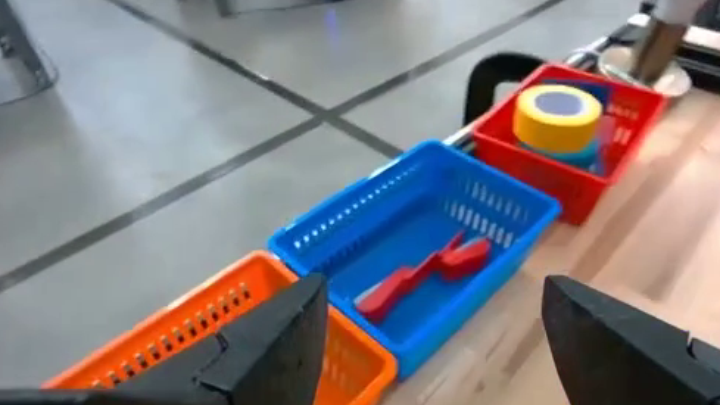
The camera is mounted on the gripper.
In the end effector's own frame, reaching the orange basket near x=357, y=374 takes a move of 3.0 centimetres left, 10.3 centimetres down and 10.9 centimetres forward.
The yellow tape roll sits 27.8 centimetres from the gripper's fingertips.
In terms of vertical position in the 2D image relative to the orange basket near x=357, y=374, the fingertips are further up.
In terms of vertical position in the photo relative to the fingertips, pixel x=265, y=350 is further down.
